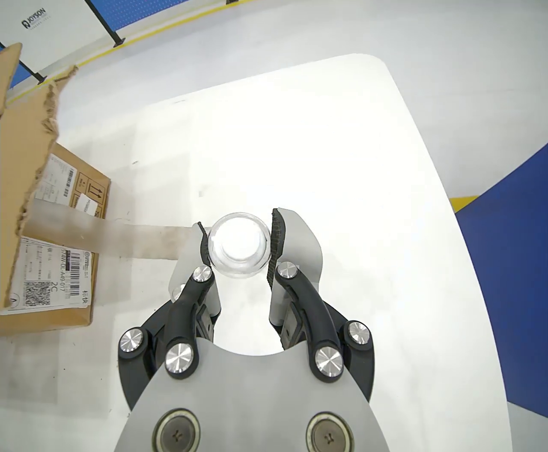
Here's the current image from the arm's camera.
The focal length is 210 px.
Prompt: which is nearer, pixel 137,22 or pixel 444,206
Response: Pixel 444,206 is closer to the camera.

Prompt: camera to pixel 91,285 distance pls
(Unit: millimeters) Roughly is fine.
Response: Estimated at 275mm.

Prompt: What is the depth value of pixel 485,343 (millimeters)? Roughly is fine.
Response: 166mm from the camera.

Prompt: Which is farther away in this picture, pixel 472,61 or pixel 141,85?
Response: Pixel 141,85 is deeper.

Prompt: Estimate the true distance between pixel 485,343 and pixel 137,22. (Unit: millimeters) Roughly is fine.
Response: It's about 3433mm.

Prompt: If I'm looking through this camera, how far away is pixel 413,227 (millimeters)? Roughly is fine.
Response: About 215mm from the camera.

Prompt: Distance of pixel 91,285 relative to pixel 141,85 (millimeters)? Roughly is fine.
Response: Roughly 2065mm in a straight line.

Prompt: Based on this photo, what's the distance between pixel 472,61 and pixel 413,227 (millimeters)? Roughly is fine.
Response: About 1719mm, straight-line.

